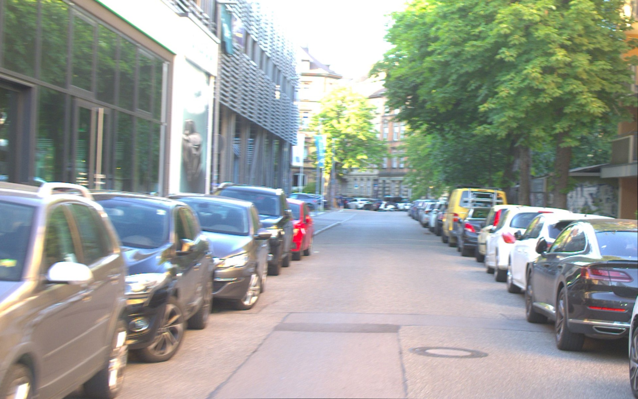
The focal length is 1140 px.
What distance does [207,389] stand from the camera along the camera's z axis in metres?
9.17

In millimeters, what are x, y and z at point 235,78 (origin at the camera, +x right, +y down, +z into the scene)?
(-2804, -3960, 39029)

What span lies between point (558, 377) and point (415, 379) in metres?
1.45

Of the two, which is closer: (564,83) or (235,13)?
(564,83)

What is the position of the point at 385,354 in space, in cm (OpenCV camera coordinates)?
(69, 157, 1131)

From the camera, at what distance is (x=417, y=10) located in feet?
130

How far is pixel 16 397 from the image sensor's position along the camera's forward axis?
19.0 ft

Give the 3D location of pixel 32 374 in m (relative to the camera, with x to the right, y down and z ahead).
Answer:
(-1.56, 0.97, 6.25)

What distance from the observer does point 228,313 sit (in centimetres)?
1552

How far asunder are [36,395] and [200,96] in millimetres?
24626

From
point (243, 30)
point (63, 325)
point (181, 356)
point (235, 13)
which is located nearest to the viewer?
point (63, 325)

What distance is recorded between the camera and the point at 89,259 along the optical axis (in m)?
7.27

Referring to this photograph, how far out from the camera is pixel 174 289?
33.5 ft

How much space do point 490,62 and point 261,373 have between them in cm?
2508

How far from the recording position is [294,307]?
1628cm

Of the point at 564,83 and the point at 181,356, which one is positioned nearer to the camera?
the point at 181,356

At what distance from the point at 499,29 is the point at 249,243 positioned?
65.1 feet

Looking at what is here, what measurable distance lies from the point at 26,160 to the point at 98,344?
10773 millimetres

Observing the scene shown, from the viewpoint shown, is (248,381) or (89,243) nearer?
(89,243)

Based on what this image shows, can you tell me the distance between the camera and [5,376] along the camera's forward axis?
559 centimetres

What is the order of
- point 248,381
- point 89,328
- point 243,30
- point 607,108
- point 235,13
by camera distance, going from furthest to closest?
point 243,30
point 235,13
point 607,108
point 248,381
point 89,328

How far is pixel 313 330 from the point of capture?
526 inches

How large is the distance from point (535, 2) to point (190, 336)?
24168 mm
